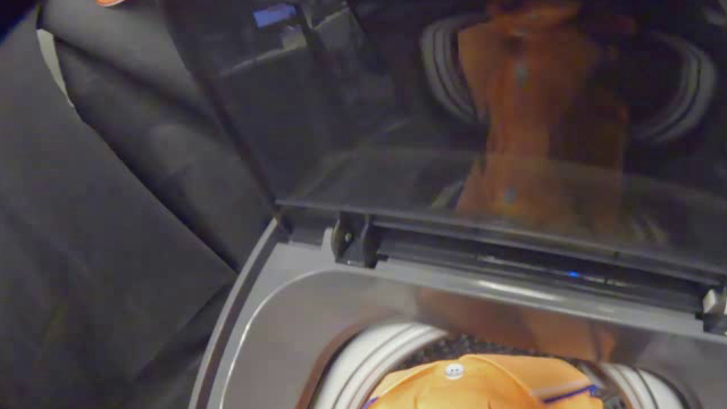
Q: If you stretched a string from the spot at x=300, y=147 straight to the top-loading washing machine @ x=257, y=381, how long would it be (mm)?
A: Roughly 176 millimeters in a straight line.
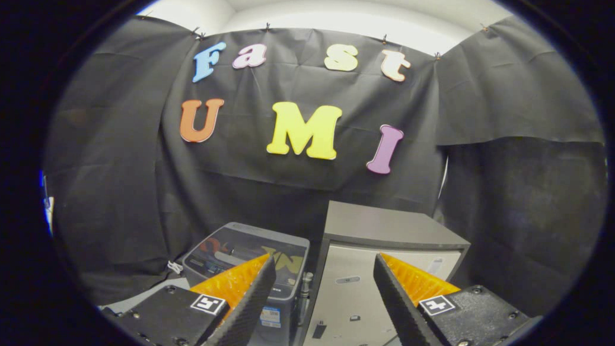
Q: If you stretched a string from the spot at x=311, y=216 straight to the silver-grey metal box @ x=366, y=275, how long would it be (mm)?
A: Roughly 586 millimeters in a straight line.
